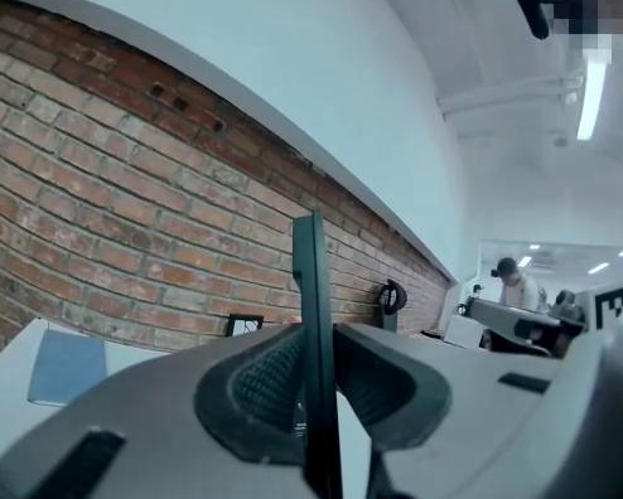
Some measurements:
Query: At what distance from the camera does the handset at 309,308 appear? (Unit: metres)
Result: 0.111 metres or so.
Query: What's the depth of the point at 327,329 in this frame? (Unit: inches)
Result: The camera is 4.2 inches from the point at 327,329.
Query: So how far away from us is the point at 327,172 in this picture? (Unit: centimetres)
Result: Somewhere near 62.0 centimetres.
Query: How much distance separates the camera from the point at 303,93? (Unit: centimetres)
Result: I'd say 41.9 centimetres.
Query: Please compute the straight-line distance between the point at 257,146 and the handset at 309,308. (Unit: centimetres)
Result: roughly 54.7 centimetres
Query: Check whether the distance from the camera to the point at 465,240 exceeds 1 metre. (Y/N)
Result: Y.
